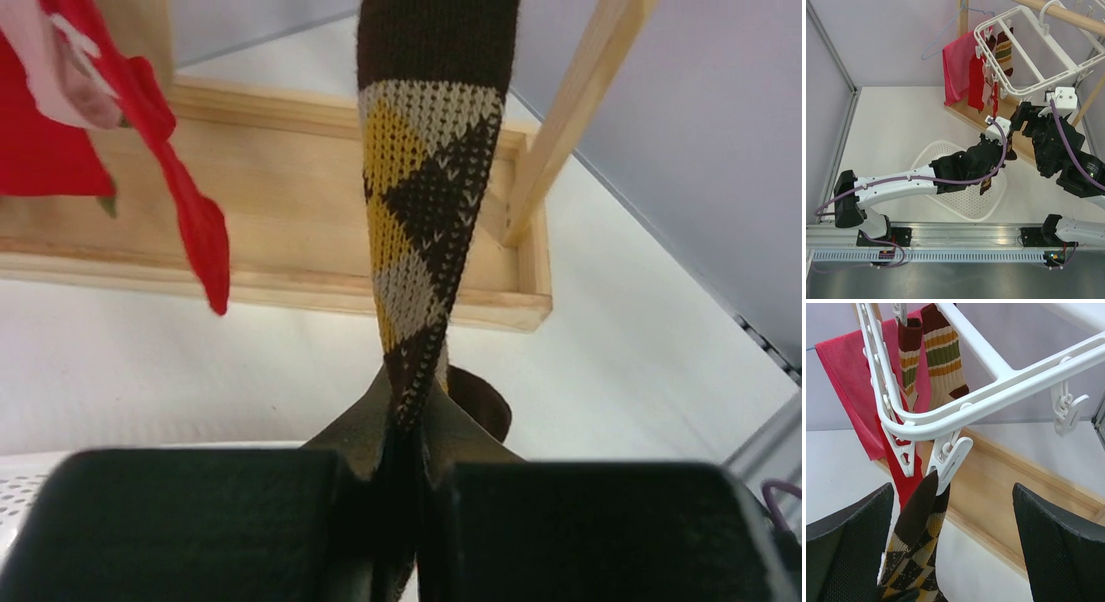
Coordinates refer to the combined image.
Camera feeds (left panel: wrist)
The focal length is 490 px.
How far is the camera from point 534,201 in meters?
0.46

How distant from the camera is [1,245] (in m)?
0.41

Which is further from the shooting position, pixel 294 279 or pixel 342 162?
pixel 342 162

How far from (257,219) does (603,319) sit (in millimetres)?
372

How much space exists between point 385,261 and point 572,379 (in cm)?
42.6

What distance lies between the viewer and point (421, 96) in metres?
0.08

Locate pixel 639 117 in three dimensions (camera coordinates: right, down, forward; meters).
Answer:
(0.274, -0.220, 0.577)

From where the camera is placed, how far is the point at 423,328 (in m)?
0.09

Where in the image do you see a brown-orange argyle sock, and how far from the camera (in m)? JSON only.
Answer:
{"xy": [422, 188], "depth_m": 0.082}

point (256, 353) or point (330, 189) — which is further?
point (330, 189)

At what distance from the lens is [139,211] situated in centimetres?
49.1

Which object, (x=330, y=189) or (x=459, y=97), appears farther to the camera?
(x=330, y=189)

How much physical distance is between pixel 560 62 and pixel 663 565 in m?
0.71

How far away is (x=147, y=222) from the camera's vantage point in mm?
487

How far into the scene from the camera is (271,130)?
0.56 metres

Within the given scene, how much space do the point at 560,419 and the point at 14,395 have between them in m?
0.47

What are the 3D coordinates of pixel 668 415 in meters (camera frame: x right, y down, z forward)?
(0.251, 0.108, 0.470)

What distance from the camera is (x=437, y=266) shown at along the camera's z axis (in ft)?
0.28
